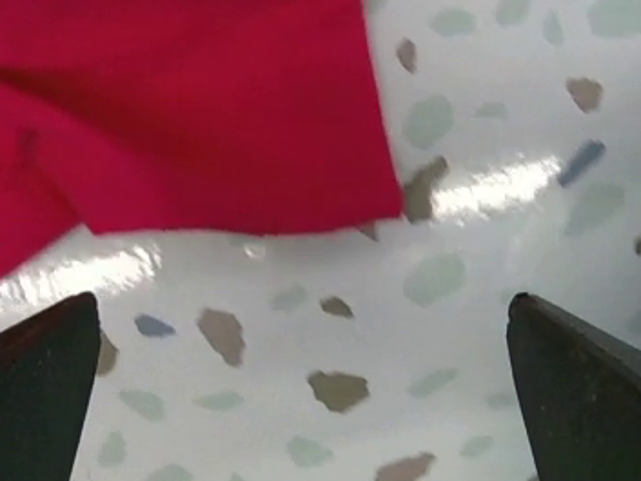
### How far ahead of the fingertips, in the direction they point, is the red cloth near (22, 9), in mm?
79

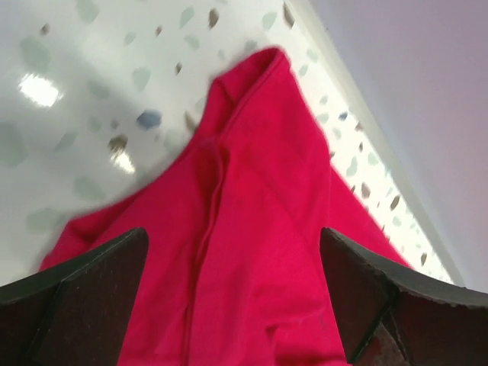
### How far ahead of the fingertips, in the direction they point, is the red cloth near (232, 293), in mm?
18

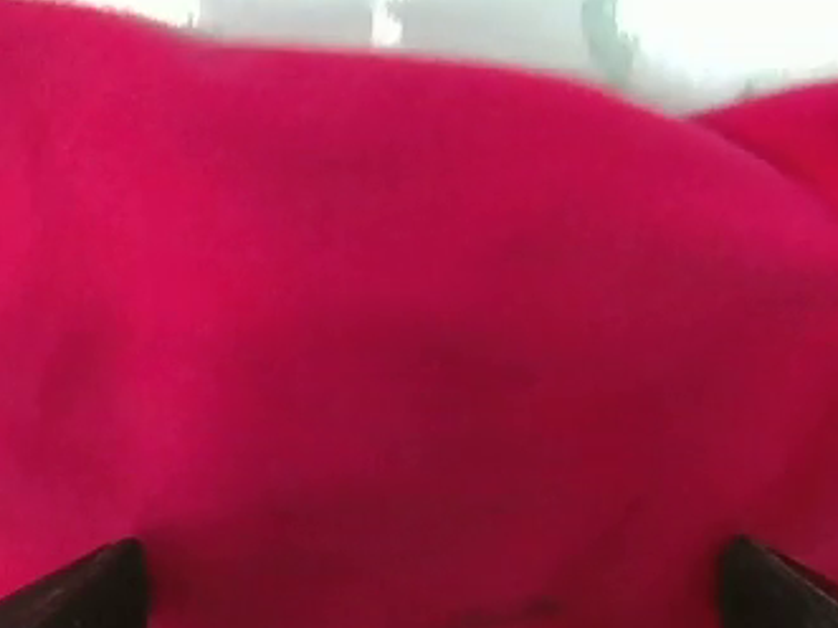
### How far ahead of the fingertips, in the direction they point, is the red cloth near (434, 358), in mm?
14

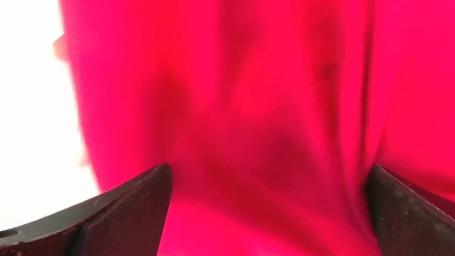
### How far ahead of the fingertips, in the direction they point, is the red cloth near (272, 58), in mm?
23

